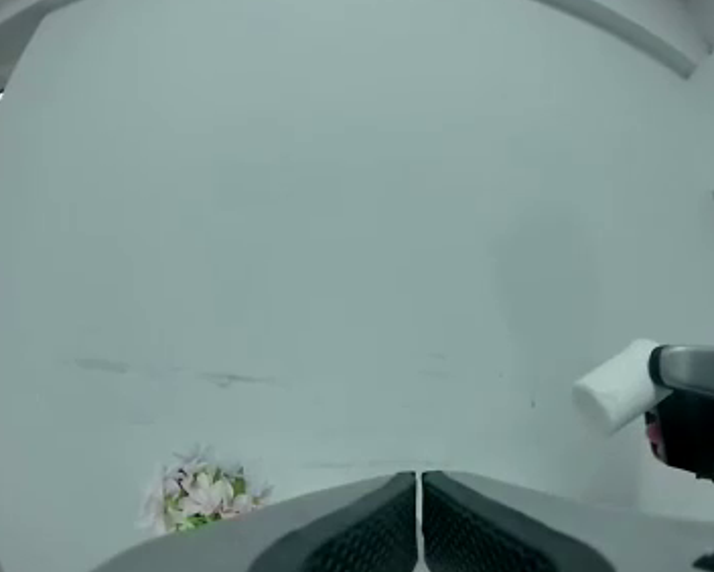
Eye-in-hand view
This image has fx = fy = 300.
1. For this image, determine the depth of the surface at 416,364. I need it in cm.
Estimated at 52.4 cm.
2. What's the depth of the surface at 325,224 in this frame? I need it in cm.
Looks like 55.6 cm.
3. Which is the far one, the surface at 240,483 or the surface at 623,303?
The surface at 623,303.
